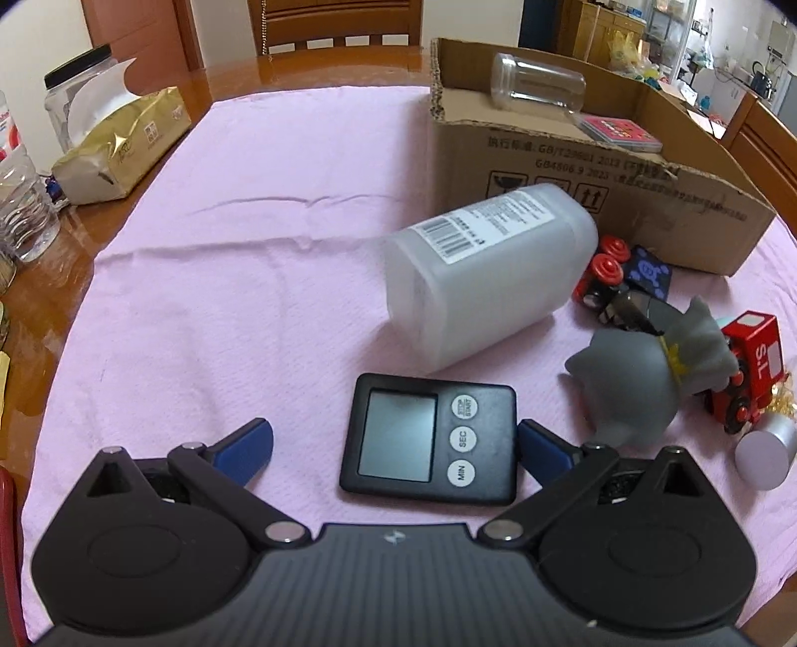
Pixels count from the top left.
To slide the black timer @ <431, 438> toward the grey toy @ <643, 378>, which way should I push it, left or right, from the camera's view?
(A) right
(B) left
A
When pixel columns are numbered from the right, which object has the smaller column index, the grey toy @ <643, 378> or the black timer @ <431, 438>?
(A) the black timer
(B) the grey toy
B
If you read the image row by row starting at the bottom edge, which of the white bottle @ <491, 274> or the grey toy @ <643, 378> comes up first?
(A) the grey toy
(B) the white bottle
A
